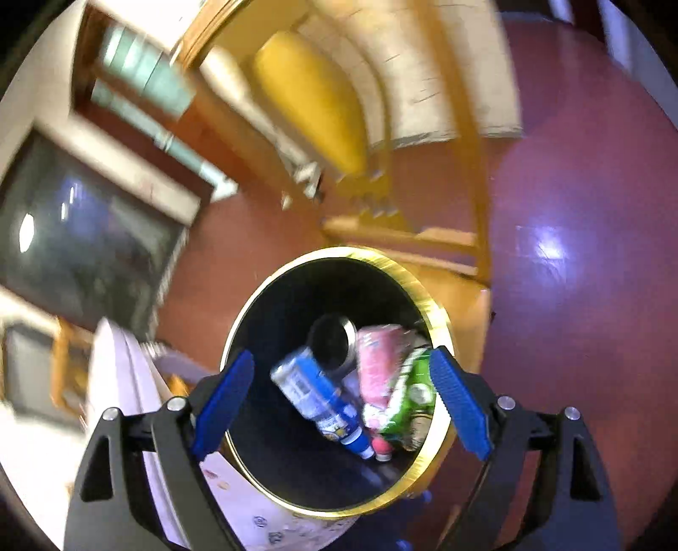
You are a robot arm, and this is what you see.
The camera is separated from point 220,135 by 143.3 centimetres.
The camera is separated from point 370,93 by 23.4 centimetres.
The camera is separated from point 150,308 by 235.1 centimetres.
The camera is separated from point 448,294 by 43.9 centimetres.
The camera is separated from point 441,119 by 98.0 centimetres.
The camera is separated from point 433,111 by 95.0 centimetres.
